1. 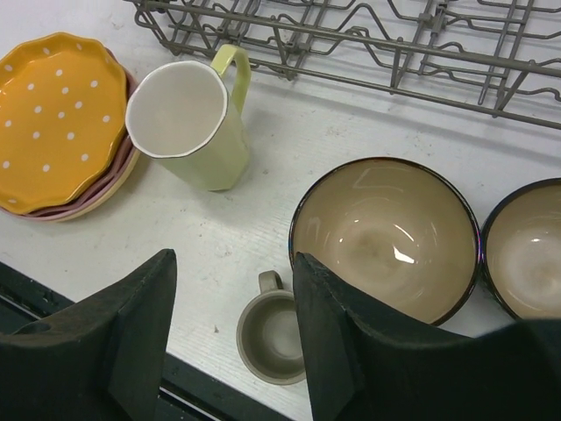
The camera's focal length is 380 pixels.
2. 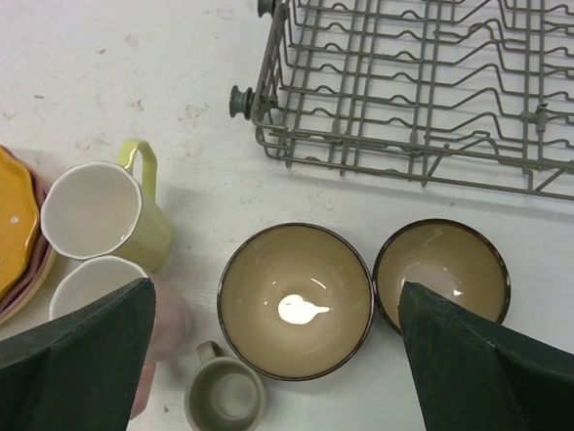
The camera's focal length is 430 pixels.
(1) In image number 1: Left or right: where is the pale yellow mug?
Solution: left
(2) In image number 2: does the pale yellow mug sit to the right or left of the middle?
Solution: left
